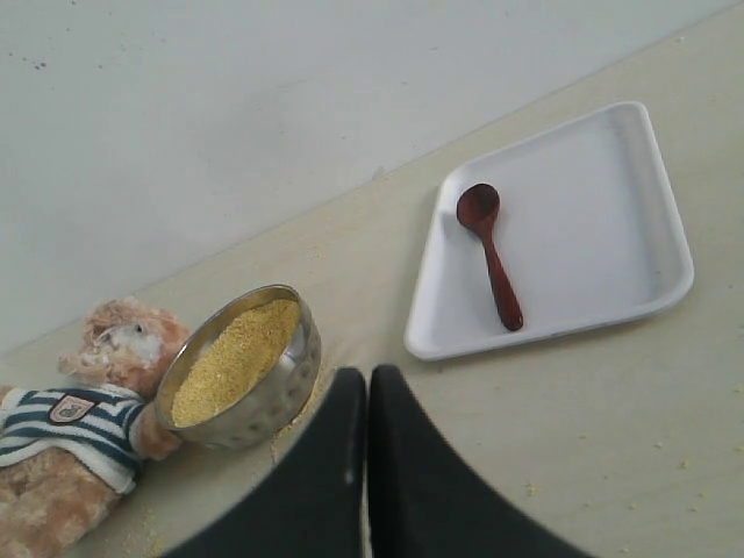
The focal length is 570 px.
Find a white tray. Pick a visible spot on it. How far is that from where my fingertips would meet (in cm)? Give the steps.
Where the fingertips would meet: at (366, 406), depth ≈ 12.0 cm
White tray: at (593, 249), depth ≈ 40.7 cm
Forward = object depth - fingertip depth = 40.7 - 12.0 = 28.7 cm
Right of the fingertips ≈ 15.9 cm
Down from the fingertips ≈ -3.6 cm
Total distance = √(forward² + right² + down²) = √(28.7² + 15.9² + (-3.6)²) = 33.0 cm
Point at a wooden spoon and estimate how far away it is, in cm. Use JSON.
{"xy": [479, 204], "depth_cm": 50.9}
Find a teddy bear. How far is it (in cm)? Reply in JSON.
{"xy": [78, 441], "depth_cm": 44.0}
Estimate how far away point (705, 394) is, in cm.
28.7
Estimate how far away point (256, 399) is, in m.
0.390
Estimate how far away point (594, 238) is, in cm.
41.4
